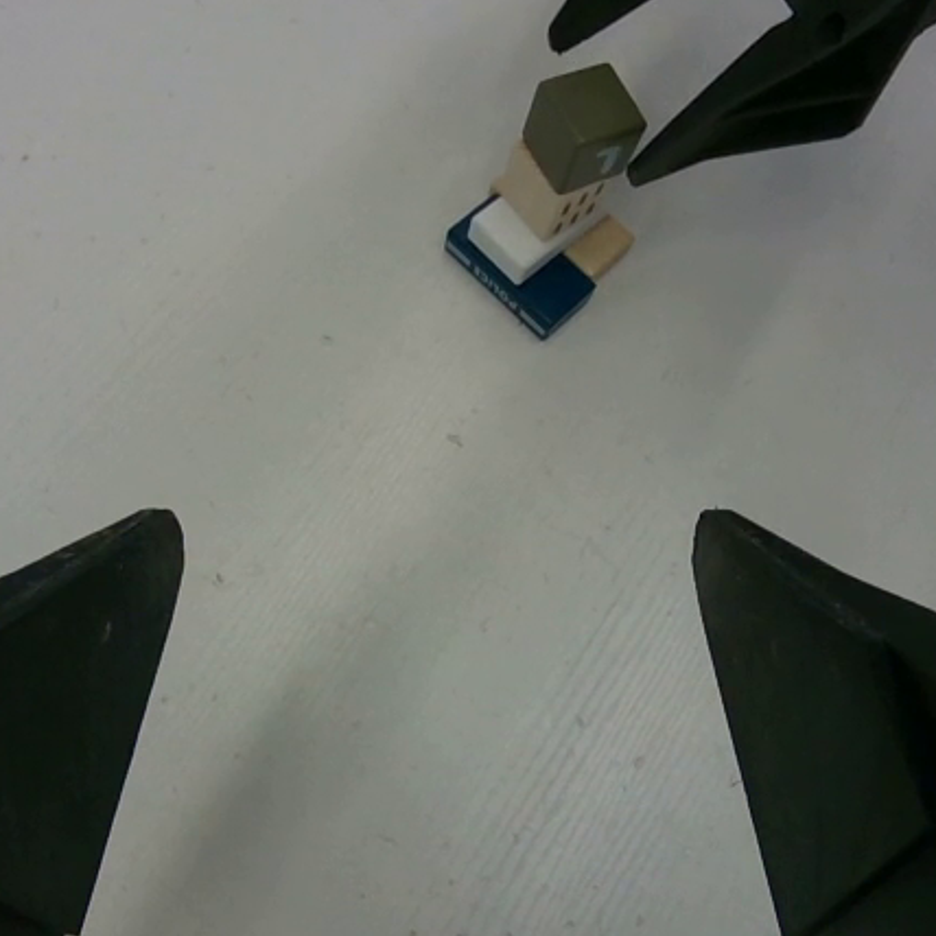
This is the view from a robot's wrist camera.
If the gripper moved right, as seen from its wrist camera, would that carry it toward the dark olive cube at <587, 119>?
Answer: yes
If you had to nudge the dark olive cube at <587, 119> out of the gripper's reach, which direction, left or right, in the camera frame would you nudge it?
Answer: right
